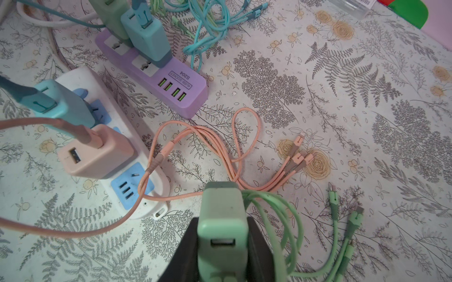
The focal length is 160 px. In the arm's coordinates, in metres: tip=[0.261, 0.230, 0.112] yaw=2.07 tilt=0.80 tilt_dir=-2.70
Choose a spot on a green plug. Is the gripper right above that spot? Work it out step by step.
Green plug: at (220, 207)
Spot straight below the gripper: (221, 227)
Offset right in the image ≈ -0.002 m
Offset up in the image ≈ 0.011 m
Image right, in the arm's axes = (cos(yaw), sin(yaw)) = (cos(2.07), sin(2.07)) = (-0.479, 0.878)
Image up, in the arm's axes = (-sin(yaw), cos(yaw)) = (-0.878, -0.479)
Move = offset right * image right + offset up * image up = -0.002 * (-0.479, 0.878) + 0.011 * (-0.878, -0.479) = (-0.009, -0.007) m
New position = tip + move = (0.261, 0.230) + (-0.009, -0.007) = (0.252, 0.223) m
Distance to move = sqrt((-0.009)^2 + (-0.007)^2) = 0.011 m
Lined up (within 0.02 m)? 0.011 < 0.02, so yes
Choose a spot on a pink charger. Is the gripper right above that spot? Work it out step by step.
Pink charger: at (98, 156)
Spot straight below the gripper: (221, 227)
Offset right in the image ≈ -0.100 m
Offset up in the image ≈ 0.045 m
Image right, in the arm's axes = (cos(yaw), sin(yaw)) = (cos(2.07), sin(2.07)) = (-0.479, 0.878)
Image up, in the arm's axes = (-sin(yaw), cos(yaw)) = (-0.878, -0.479)
Move = offset right * image right + offset up * image up = -0.100 * (-0.479, 0.878) + 0.045 * (-0.878, -0.479) = (0.008, -0.109) m
New position = tip + move = (0.261, 0.230) + (0.008, -0.109) = (0.269, 0.121) m
Distance to move = sqrt(0.008^2 + (-0.109)^2) = 0.109 m
Lined up (within 0.02 m)? 0.109 >= 0.02, so no
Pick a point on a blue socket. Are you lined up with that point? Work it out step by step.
Blue socket: at (132, 186)
Spot straight below the gripper: (221, 227)
Offset right in the image ≈ -0.090 m
Offset up in the image ≈ 0.025 m
Image right, in the arm's axes = (cos(yaw), sin(yaw)) = (cos(2.07), sin(2.07)) = (-0.479, 0.878)
Image up, in the arm's axes = (-sin(yaw), cos(yaw)) = (-0.878, -0.479)
Move = offset right * image right + offset up * image up = -0.090 * (-0.479, 0.878) + 0.025 * (-0.878, -0.479) = (0.021, -0.091) m
New position = tip + move = (0.261, 0.230) + (0.021, -0.091) = (0.282, 0.139) m
Distance to move = sqrt(0.021^2 + (-0.091)^2) = 0.093 m
Lined up (within 0.02 m)? 0.093 >= 0.02, so no
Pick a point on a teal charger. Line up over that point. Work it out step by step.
Teal charger: at (63, 104)
Spot straight below the gripper: (221, 227)
Offset right in the image ≈ -0.138 m
Offset up in the image ≈ 0.088 m
Image right, in the arm's axes = (cos(yaw), sin(yaw)) = (cos(2.07), sin(2.07)) = (-0.479, 0.878)
Image up, in the arm's axes = (-sin(yaw), cos(yaw)) = (-0.878, -0.479)
Move = offset right * image right + offset up * image up = -0.138 * (-0.479, 0.878) + 0.088 * (-0.878, -0.479) = (-0.011, -0.163) m
New position = tip + move = (0.261, 0.230) + (-0.011, -0.163) = (0.250, 0.067) m
Distance to move = sqrt((-0.011)^2 + (-0.163)^2) = 0.163 m
Lined up to begin with (within 0.02 m)? 0.163 >= 0.02, so no
